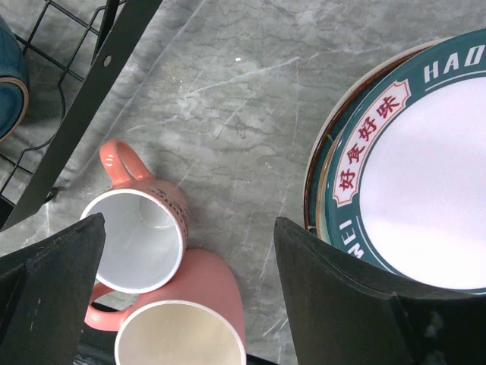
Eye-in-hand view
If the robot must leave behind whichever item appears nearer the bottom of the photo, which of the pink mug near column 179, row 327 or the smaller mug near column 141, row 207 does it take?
The smaller mug.
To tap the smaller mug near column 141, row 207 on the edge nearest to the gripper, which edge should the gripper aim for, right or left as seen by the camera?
Right.
